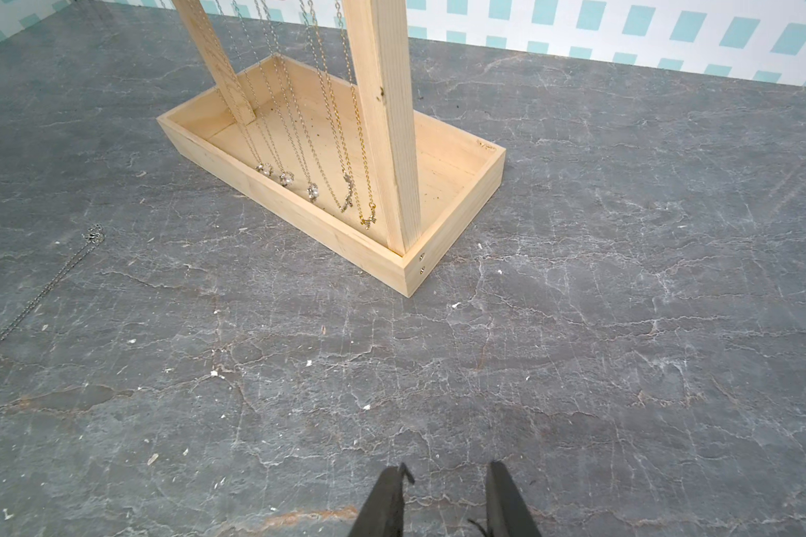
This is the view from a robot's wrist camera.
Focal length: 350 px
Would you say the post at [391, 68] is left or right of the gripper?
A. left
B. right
A
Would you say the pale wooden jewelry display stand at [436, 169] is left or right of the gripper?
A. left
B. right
A
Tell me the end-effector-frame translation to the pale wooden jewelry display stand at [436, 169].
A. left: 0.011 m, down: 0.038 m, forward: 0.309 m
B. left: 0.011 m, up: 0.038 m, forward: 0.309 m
B
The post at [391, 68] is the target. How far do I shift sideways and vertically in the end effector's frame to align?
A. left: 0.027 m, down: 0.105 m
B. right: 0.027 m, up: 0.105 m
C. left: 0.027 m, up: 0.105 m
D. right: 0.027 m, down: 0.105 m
C
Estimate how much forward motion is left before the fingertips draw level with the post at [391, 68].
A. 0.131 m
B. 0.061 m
A
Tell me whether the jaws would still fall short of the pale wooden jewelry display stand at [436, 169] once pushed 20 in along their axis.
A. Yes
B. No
B
